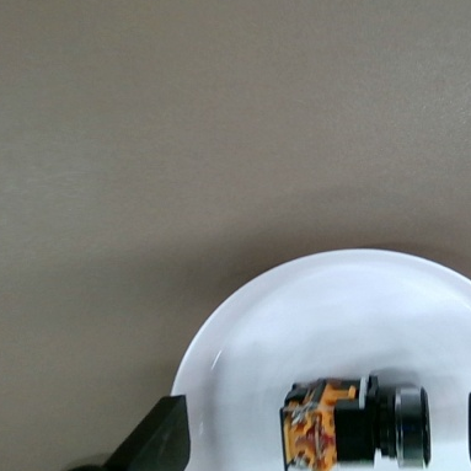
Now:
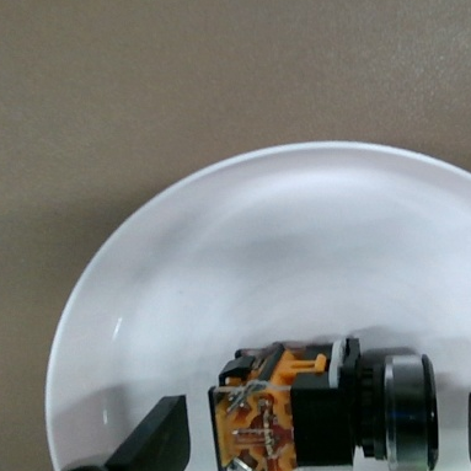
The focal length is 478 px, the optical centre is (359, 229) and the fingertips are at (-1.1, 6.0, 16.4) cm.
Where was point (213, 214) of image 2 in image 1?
[278, 292]
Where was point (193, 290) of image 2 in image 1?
[264, 342]
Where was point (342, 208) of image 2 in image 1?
[365, 287]
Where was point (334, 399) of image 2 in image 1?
[362, 416]
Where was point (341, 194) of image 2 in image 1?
[364, 279]
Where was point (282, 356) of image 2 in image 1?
[325, 387]
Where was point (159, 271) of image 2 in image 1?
[241, 330]
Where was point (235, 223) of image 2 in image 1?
[293, 297]
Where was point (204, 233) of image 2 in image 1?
[272, 304]
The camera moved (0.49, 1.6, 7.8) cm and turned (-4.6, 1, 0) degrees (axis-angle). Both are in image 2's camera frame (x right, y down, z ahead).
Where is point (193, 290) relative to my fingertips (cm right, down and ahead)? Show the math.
In image 1: (264, 342)
Lens distortion: small
Without the rotation = (264, 342) rotated by (4.6, -1, 0) degrees = (257, 302)
Shift in x = 257 − 193 = 64 px
Pixels from centre = 257 − 359 = -102 px
Depth = (focal length × move right − pixels from centre × move ahead) / shift = (478 × 0.49 − (-102) × 7.8) / 64 = (234.22 − (-795.6)) / 64 = 1029.82 / 64 = 16.1 cm
Right of the camera = (x − centre x) × depth / focal length = (193 − 359) × 16.1 / 478 = -5.6 cm
Down from the camera = (y − centre y) × depth / focal length = (290 − 229) × 16.1 / 478 = 2.1 cm
Offset = (right, down, depth) − fingertips = (-5.6, 2.1, 16.1) − (-1.1, 6.0, 16.4) = (-4.5, -3.9, -0.3) cm
Would closing now pinch that exact spot? no
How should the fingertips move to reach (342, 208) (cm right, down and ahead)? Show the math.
In image 1: (365, 287)
Lens distortion: small
Without the rotation = (365, 287) rotated by (4.6, -1, 0) degrees = (357, 248)
Shift in y = 248 − 208 = 40 px
Pixels from centre = 248 − 229 = 19 px
Depth = (focal length × move down − pixels from centre × move ahead) / shift = (478 × 1.6 − 19 × 7.8) / 40 = (764.8 − 148.2) / 40 = 616.6 / 40 = 15.4 cm
Right of the camera = (x − centre x) × depth / focal length = (342 − 359) × 15.4 / 478 = -0.5 cm
Down from the camera = (y − centre y) × depth / focal length = (208 − 229) × 15.4 / 478 = -0.7 cm
Offset = (right, down, depth) − fingertips = (-0.5, -0.7, 15.4) − (-1.1, 6.0, 16.4) = (0.6, -6.7, -1.0) cm
Would closing now pinch that exact spot? no
